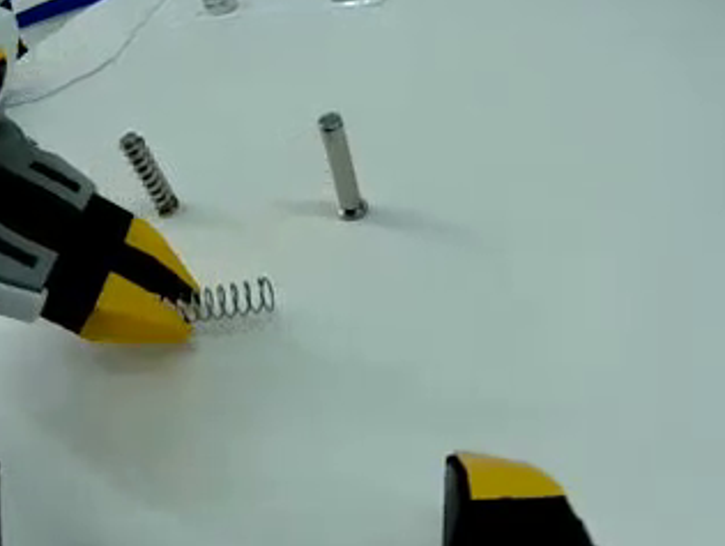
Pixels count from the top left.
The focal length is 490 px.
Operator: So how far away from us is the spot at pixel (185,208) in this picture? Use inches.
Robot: About 11.2 in
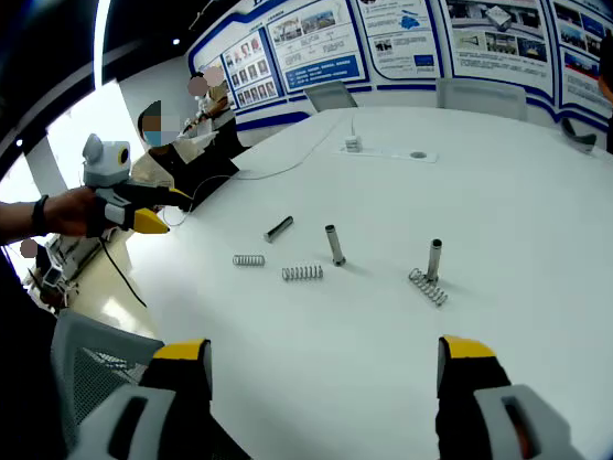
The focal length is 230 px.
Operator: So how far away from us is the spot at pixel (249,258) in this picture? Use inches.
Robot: About 13.5 in
